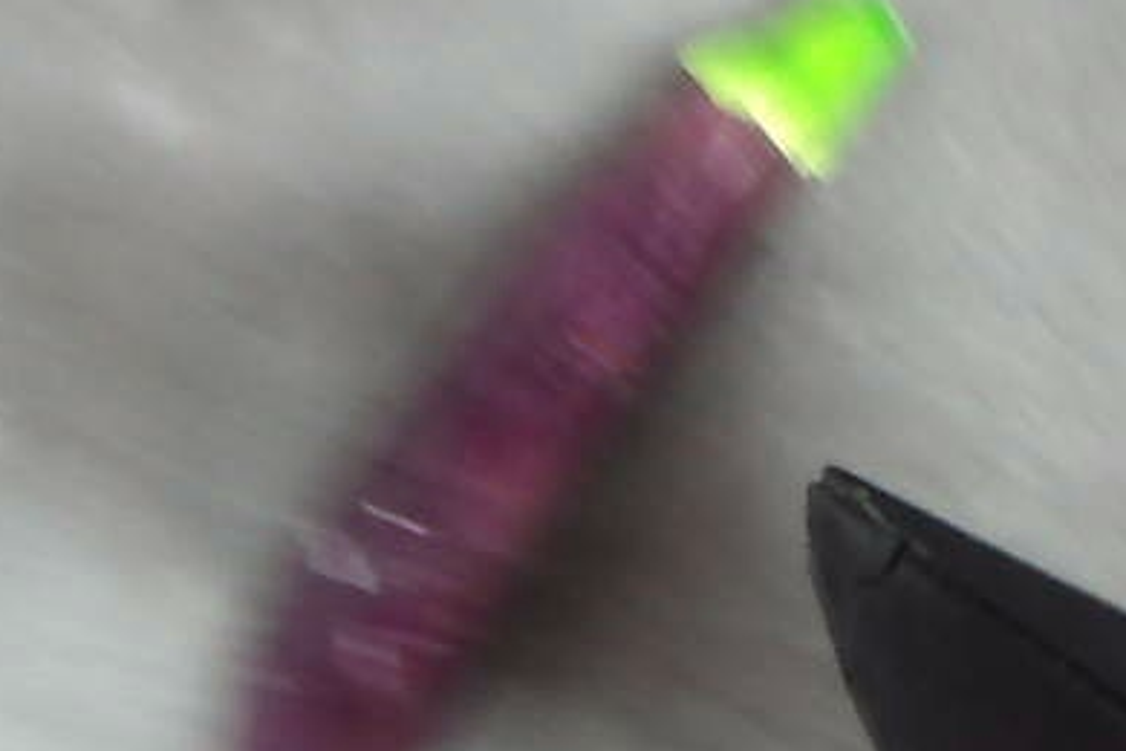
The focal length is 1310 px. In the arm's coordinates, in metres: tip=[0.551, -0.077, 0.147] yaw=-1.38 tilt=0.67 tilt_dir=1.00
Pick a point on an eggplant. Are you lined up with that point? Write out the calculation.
Eggplant: pixel (538, 397)
Spot straight below the gripper: (717, 448)
Offset right in the image ≈ -0.022 m
Offset up in the image ≈ 0.009 m
Image right, in the arm's axes = (cos(yaw), sin(yaw)) = (cos(-1.38), sin(-1.38)) = (0.190, -0.982)
Image up, in the arm's axes = (-sin(yaw), cos(yaw)) = (0.982, 0.190)
Move = offset right · image right + offset up · image up = -0.022 · (0.190, -0.982) + 0.009 · (0.982, 0.190) = (0.005, 0.023) m
Goal = tip + move = (0.551, -0.077) + (0.005, 0.023) = (0.556, -0.054) m
Length of the move = √(0.005² + 0.023²) = 0.024 m
Lined up (within 0.02 m)? 0.024 ≥ 0.02, so no
